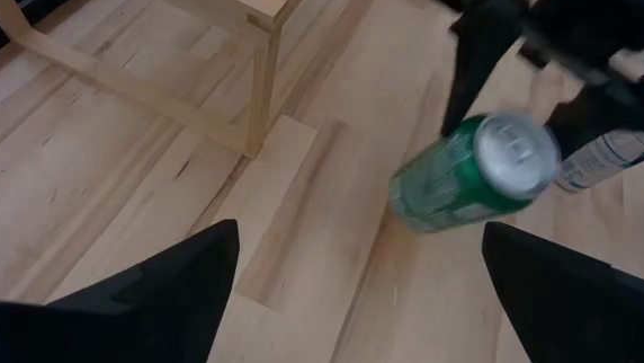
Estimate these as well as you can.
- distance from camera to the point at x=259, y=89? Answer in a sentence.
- The point at x=259, y=89 is at a depth of 26 cm.
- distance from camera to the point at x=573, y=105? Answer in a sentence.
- The point at x=573, y=105 is at a depth of 24 cm.
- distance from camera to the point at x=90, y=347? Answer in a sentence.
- The point at x=90, y=347 is at a depth of 5 cm.
